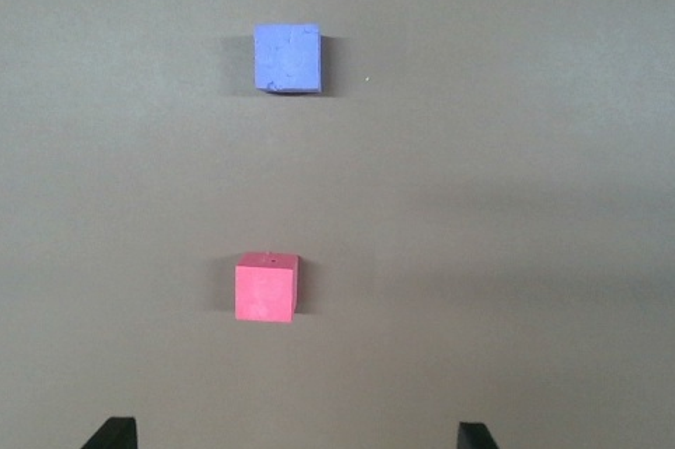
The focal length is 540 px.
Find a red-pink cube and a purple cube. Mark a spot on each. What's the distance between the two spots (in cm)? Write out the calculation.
Red-pink cube: pixel (266, 288), depth ≈ 56.4 cm
Purple cube: pixel (287, 58), depth ≈ 51.4 cm
Gap across the image ≈ 22.4 cm
Depth gap = 56.4 - 51.4 = 5.0 cm
Straight-line distance = √(gap across the image² + depth gap²) = √(22.4² + 5.0²) = 23.0 cm
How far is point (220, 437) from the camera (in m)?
0.671
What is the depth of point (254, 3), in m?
0.559
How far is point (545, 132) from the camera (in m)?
0.582
